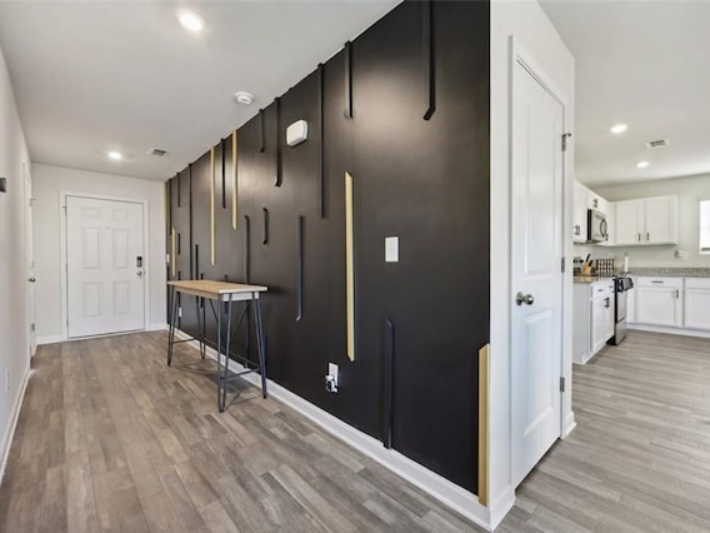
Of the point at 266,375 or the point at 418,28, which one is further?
the point at 266,375

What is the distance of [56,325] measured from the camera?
459 cm

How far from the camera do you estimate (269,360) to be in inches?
110

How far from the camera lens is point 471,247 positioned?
4.60ft

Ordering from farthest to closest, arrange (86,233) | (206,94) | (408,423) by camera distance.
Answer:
(86,233) > (206,94) > (408,423)

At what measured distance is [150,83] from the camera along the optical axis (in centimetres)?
246

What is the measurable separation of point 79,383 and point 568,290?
4.00m

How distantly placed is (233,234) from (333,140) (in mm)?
1695

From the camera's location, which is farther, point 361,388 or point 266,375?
point 266,375

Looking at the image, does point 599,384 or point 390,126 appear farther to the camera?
point 599,384

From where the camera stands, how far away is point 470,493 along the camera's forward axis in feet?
4.63

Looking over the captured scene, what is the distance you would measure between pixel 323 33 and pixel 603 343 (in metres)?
4.23

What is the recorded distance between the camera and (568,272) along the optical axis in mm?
2031

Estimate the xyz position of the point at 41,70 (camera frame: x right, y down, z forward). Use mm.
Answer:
(-2117, -1325, 2323)

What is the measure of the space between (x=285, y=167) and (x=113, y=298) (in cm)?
403

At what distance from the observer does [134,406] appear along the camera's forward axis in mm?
2548

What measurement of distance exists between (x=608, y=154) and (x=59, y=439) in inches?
231

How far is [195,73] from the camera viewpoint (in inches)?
91.9

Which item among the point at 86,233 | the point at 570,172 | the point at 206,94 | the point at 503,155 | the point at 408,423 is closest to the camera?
the point at 503,155

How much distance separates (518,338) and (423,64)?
1.34m

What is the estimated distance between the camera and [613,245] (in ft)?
18.7

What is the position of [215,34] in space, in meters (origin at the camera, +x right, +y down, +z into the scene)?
(-0.79, -1.32, 1.93)

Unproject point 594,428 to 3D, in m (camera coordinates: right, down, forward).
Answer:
(1.55, 1.04, 2.12)
